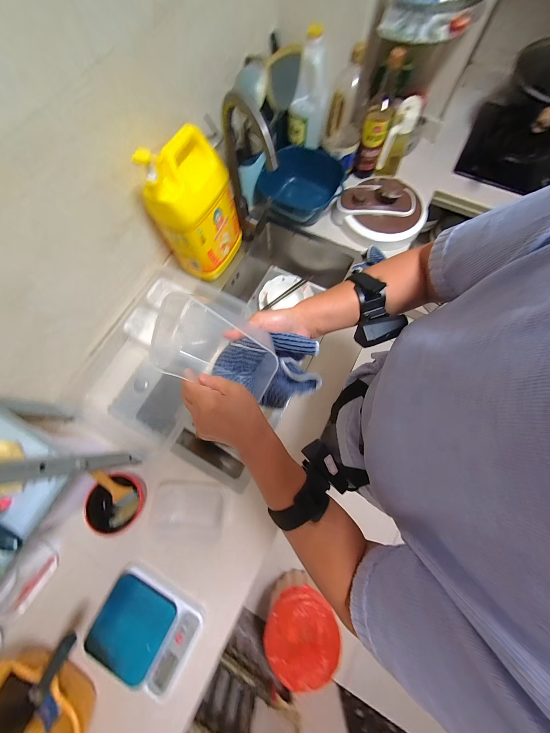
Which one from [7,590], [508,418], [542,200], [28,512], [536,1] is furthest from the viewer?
[536,1]

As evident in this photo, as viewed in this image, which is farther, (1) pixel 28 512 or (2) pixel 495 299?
(1) pixel 28 512

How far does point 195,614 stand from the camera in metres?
0.482

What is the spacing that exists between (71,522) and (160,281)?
599mm

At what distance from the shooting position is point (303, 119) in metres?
0.700

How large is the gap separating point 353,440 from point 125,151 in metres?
0.710

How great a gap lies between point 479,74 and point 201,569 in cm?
166.4

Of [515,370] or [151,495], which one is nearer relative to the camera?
[515,370]

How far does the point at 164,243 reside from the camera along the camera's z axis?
2.116 feet

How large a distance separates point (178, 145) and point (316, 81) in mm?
523

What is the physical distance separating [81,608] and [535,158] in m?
1.703

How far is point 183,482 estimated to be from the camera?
1.821 ft

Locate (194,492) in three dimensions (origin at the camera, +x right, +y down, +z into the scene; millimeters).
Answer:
(-184, 290, 552)

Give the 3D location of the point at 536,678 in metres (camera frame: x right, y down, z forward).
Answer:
(0.126, 0.150, 0.115)

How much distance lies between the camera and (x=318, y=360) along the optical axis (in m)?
0.629

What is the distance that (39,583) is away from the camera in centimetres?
50.0

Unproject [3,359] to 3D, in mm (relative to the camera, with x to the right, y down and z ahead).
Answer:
(-508, -12, 448)

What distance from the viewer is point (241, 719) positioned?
718 mm

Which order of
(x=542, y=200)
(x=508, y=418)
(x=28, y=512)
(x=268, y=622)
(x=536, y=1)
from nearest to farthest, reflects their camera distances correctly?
(x=508, y=418) < (x=542, y=200) < (x=28, y=512) < (x=536, y=1) < (x=268, y=622)

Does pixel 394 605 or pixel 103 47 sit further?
pixel 103 47

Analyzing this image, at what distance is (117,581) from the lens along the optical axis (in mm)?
493

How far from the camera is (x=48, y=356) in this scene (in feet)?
1.664

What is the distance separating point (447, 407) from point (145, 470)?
23.27 inches
